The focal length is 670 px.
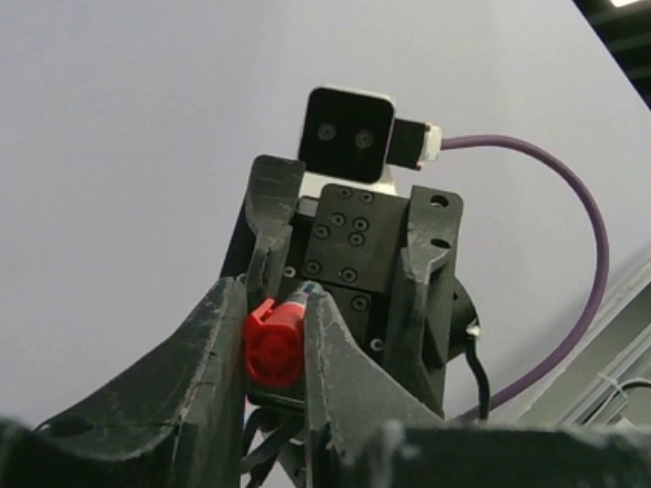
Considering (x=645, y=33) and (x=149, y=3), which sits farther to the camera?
(x=645, y=33)

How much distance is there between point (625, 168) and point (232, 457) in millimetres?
893

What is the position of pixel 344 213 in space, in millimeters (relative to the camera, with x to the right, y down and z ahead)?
(8, -13, 289)

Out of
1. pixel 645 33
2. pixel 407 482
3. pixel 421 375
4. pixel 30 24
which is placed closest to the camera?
pixel 407 482

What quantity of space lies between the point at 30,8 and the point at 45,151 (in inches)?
6.20

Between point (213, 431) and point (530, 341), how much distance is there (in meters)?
0.900

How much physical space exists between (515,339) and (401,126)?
674mm

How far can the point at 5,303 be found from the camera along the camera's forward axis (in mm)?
743

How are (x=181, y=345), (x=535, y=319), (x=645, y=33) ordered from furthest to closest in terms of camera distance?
1. (x=645, y=33)
2. (x=535, y=319)
3. (x=181, y=345)

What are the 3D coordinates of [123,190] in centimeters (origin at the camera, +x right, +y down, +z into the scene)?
(-23.1, -6.1, 75.7)

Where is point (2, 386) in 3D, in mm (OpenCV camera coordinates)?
(-367, 161, 751)

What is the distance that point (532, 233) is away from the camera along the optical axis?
916mm

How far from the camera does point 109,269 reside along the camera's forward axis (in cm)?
76.2

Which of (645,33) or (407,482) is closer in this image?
(407,482)

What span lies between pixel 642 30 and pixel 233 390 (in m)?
3.687

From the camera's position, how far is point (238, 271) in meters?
0.271

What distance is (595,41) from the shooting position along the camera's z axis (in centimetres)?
87.4

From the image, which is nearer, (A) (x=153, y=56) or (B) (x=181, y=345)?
(B) (x=181, y=345)

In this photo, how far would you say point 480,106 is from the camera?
83.8 centimetres

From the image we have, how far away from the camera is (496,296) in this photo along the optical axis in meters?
0.913

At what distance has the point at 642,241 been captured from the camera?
35.79 inches

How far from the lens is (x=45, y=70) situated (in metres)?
0.727

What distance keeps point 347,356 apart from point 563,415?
93.1 cm
